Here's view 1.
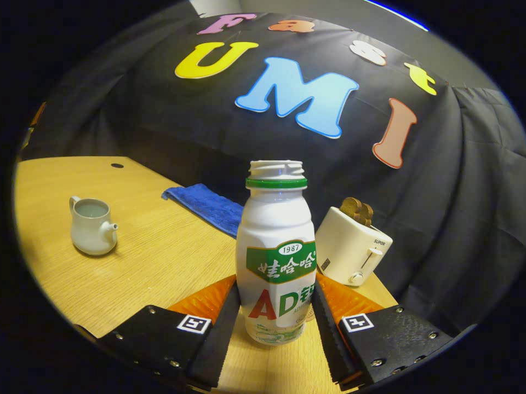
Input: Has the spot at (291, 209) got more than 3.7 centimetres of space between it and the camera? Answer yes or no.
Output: yes
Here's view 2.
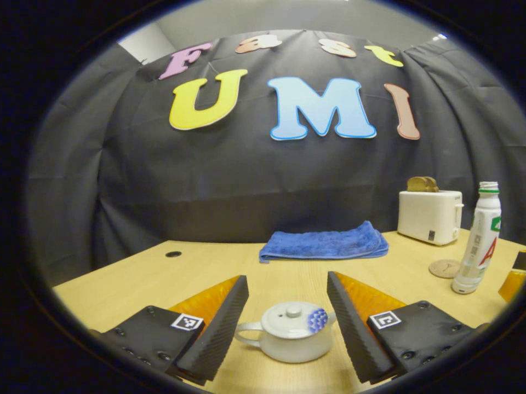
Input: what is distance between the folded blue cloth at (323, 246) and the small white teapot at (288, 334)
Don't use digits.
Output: thirty-six centimetres
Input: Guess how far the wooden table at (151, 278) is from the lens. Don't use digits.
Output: thirty-three centimetres
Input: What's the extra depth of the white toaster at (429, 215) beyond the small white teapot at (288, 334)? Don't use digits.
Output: twenty-two centimetres
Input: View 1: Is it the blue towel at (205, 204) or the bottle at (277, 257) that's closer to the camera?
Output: the bottle
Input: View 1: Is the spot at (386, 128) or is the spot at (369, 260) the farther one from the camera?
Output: the spot at (386, 128)
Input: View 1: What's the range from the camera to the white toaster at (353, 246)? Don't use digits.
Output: twenty-six centimetres
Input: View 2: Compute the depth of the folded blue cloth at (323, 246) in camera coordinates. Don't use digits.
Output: forty-three centimetres
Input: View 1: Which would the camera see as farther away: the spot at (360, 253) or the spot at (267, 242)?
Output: the spot at (360, 253)
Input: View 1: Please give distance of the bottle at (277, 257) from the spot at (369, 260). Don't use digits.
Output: twenty-eight centimetres
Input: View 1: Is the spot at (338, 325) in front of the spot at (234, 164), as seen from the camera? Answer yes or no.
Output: yes
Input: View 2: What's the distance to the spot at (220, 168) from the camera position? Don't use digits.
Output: fifty-seven centimetres
